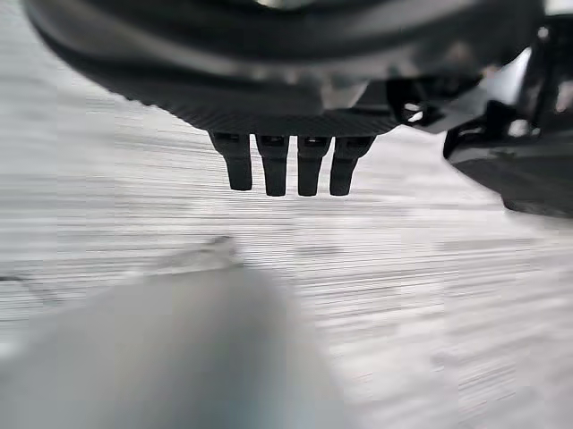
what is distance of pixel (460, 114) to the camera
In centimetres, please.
9.4 cm
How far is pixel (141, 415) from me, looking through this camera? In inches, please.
7.4 in
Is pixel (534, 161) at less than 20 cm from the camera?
yes
